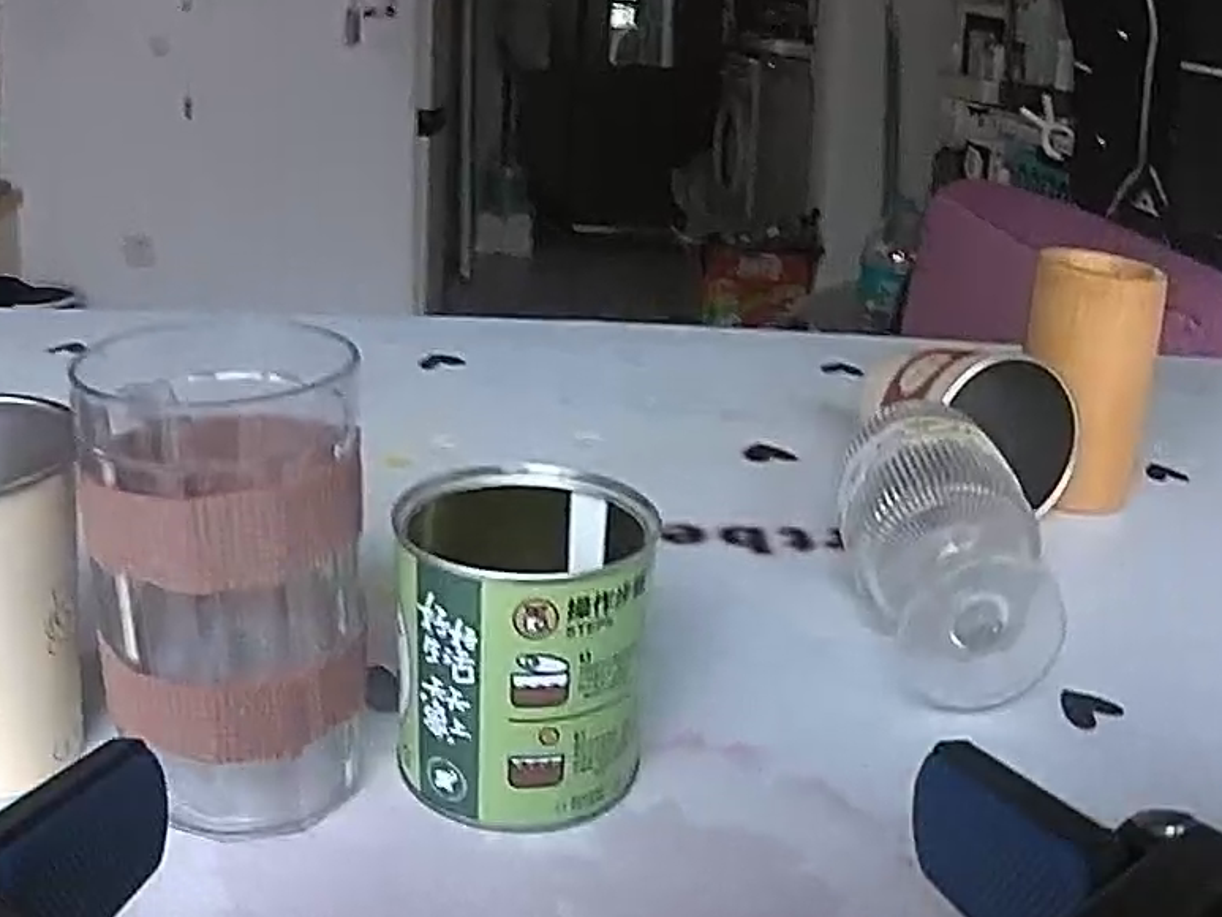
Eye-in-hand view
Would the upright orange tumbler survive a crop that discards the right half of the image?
no
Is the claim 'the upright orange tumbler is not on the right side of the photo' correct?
no
